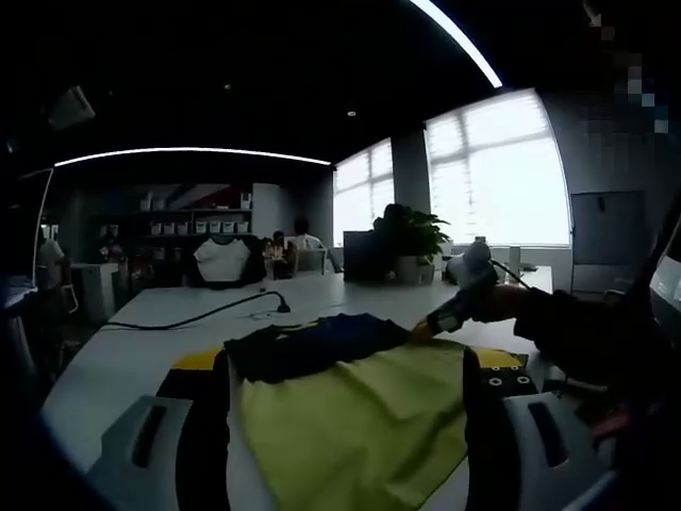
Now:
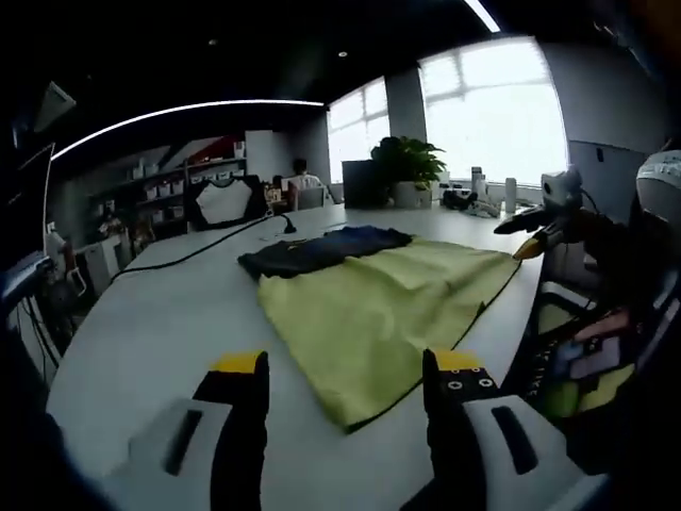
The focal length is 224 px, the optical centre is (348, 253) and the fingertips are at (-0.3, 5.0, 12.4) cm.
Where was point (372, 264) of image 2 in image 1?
[364, 376]
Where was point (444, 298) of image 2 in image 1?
[435, 432]
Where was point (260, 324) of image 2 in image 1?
[240, 443]
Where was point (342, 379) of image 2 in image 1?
out of view
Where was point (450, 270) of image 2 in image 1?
[445, 394]
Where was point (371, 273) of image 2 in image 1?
[361, 388]
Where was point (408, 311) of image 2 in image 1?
[393, 448]
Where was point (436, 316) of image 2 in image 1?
[424, 455]
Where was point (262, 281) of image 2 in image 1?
[244, 387]
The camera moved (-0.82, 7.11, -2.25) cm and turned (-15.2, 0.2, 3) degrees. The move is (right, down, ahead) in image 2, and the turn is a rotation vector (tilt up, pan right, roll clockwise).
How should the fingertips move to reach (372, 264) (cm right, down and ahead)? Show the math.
Same point in image 1: (364, 376)
Lens distortion: too large to triangulate
Depth by eye ≈ 31.2 cm
Right of the camera = (x - centre x) * depth / focal length = (372 - 348) * 31.2 / 224 = 3.3 cm
Down from the camera = (y - centre y) * depth / focal length = (264 - 253) * 31.2 / 224 = 1.5 cm
From the fingertips = (right, down, depth) - fingertips = (3.3, 1.5, 31.2) - (-0.3, 5.0, 12.4) = (3.6, -3.5, 18.8) cm
Between the fingers? no
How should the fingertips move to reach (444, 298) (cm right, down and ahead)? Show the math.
Same point in image 1: (435, 432)
Lens distortion: too large to triangulate
Depth by eye ≈ 20.6 cm
Right of the camera ≈ 9.6 cm
Down from the camera ≈ 4.6 cm
From the fingertips = (right, down, depth) - fingertips = (9.6, 4.6, 20.6) - (-0.3, 5.0, 12.4) = (9.9, -0.4, 8.2) cm
Between the fingers? no
